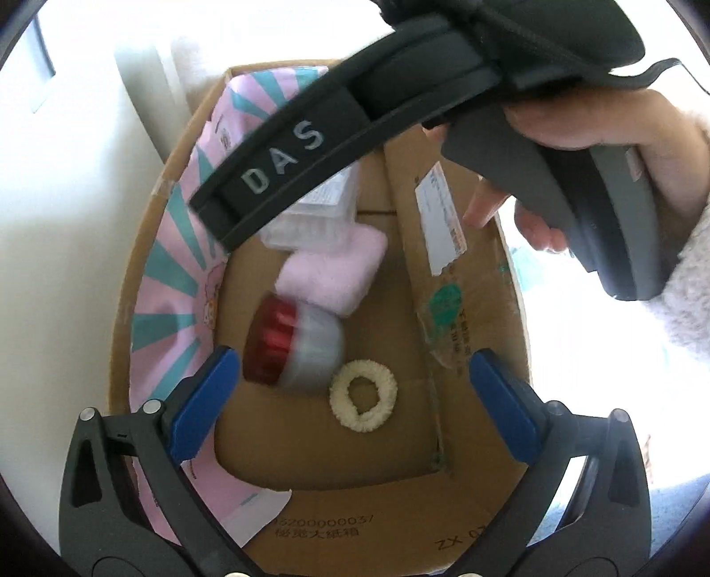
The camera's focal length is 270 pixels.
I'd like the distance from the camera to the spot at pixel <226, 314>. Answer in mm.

Its depth is about 191 millimetres.

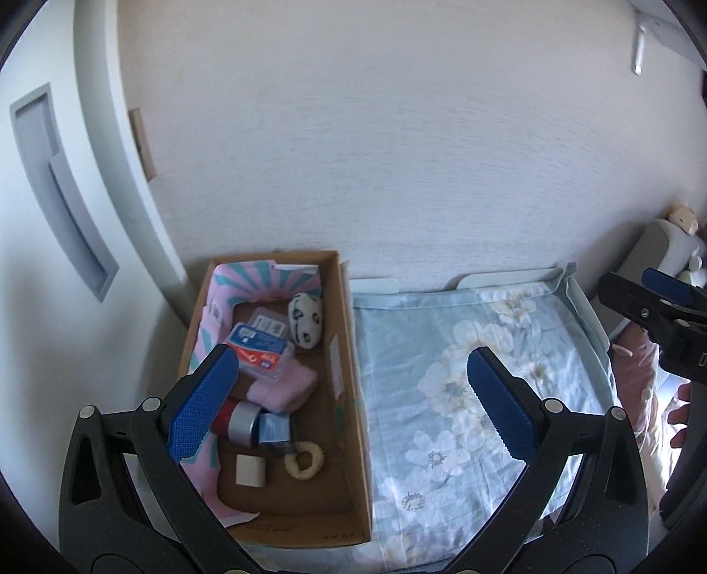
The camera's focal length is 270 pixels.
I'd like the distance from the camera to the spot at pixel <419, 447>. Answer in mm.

Its depth is about 293 millimetres.

